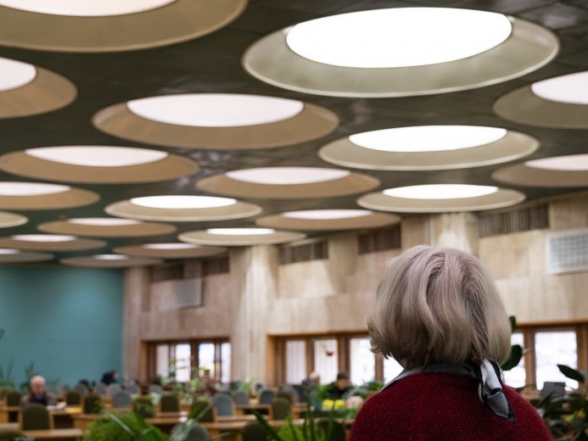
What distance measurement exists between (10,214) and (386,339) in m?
15.8

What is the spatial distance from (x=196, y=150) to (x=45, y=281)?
14.2 m

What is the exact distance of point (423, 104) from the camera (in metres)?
9.38

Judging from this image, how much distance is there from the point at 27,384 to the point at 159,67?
14.1 m

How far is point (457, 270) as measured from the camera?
154 cm

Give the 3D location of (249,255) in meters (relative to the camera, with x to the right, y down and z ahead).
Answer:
(-0.91, 0.72, 20.66)

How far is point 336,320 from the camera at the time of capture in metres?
18.7

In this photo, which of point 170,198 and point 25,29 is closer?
point 25,29

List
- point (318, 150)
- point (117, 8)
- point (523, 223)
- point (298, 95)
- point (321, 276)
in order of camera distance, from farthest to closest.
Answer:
point (321, 276) → point (523, 223) → point (318, 150) → point (298, 95) → point (117, 8)

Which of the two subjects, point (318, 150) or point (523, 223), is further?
point (523, 223)

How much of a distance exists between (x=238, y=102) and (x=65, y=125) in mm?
1762

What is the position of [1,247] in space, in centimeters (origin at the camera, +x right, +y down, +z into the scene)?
(-604, 55, 2056)

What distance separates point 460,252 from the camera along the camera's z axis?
1.52 meters

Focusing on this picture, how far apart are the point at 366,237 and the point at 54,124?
9696 millimetres

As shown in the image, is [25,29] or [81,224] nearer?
[25,29]

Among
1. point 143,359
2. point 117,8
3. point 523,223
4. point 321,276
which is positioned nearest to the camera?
point 117,8

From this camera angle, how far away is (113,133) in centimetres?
1024

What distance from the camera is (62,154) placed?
40.5ft

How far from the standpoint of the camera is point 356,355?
18900 mm

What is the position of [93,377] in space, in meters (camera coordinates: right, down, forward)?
(-4.95, 3.89, 24.64)

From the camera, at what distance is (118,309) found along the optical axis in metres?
25.3

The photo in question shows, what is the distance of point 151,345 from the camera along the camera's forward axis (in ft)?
81.4

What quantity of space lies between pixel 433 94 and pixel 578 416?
15.0 feet
